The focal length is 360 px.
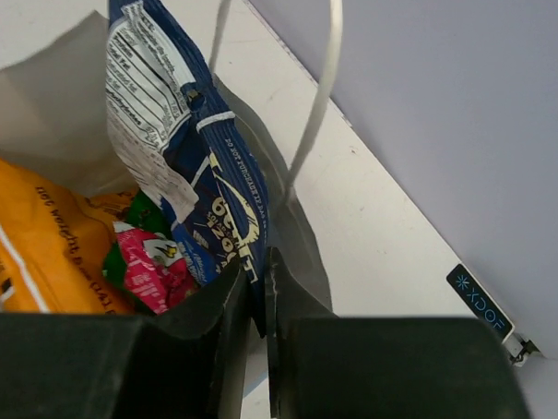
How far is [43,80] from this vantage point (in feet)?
0.62

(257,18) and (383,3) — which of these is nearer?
(383,3)

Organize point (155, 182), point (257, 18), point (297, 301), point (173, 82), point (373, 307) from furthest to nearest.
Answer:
point (257, 18) > point (373, 307) > point (155, 182) > point (173, 82) > point (297, 301)

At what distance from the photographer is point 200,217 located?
0.17 metres

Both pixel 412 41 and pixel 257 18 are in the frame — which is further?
pixel 257 18

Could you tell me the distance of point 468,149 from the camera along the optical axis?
38.8cm

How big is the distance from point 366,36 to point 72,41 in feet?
1.07

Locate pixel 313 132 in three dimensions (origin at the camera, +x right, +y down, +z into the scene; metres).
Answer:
(0.046, -0.103, 0.488)

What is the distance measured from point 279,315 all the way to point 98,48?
190mm

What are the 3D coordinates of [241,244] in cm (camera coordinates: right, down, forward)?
(-1.3, 1.2, 12.0)

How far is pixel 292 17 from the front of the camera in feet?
1.61

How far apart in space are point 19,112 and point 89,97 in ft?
0.13

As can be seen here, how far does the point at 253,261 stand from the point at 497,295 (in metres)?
0.49

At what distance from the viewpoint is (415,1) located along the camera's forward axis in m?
0.34

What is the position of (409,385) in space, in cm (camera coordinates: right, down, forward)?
(1.1, 1.5, 3.0)

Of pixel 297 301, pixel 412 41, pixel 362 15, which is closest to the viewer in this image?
pixel 297 301

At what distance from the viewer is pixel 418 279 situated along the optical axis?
1.548 feet

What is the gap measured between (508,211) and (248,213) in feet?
1.24

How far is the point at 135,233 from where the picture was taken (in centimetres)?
22.0

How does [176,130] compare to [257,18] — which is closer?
[176,130]

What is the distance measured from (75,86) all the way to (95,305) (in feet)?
0.42

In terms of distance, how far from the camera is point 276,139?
1.577 feet

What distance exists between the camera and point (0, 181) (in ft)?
0.65
